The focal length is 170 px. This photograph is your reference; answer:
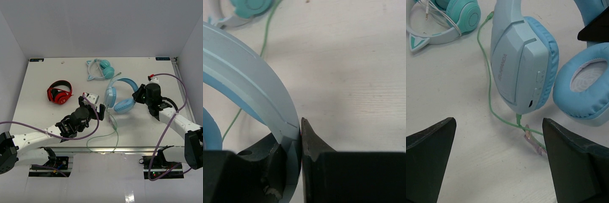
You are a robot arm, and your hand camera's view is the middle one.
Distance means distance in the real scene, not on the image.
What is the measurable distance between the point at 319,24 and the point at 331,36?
3.3 cm

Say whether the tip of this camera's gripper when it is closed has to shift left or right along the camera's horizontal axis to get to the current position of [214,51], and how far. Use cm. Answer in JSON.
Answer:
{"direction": "left", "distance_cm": 3.7}

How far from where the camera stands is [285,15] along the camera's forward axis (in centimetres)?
30.6

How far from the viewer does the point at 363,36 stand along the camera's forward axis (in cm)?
24.3

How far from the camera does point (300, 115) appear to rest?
0.273m

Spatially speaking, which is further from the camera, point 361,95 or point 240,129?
point 240,129

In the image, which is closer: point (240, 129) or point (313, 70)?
point (313, 70)

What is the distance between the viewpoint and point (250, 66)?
9.4cm

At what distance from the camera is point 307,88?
0.896ft

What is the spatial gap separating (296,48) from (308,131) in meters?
0.213

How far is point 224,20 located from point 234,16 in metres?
0.032

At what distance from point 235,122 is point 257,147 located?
280mm

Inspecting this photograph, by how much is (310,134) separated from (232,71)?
58mm

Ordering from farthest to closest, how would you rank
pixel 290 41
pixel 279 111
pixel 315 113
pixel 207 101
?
pixel 207 101 → pixel 290 41 → pixel 315 113 → pixel 279 111

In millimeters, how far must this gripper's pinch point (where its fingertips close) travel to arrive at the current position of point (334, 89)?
124

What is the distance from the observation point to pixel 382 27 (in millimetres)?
234

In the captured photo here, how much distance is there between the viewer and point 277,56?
305mm

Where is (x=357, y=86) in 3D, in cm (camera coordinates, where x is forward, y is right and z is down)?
(24.0, 7.6, -2.2)

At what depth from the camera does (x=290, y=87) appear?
28.7cm

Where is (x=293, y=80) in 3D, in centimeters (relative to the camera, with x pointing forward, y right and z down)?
(28.5, -1.9, -3.5)

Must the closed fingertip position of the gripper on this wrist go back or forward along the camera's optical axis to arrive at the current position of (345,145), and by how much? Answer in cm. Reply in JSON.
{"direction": "forward", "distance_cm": 8.9}

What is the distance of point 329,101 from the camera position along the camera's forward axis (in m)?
0.255

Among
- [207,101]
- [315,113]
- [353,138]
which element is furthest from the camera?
[207,101]

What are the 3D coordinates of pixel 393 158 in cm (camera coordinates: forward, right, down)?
(3.4, 1.8, 1.2)

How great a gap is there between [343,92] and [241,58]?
181 millimetres

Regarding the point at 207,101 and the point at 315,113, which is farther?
the point at 207,101

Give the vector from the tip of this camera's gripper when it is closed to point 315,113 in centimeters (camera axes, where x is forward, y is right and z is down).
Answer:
(11.4, 2.5, 0.0)
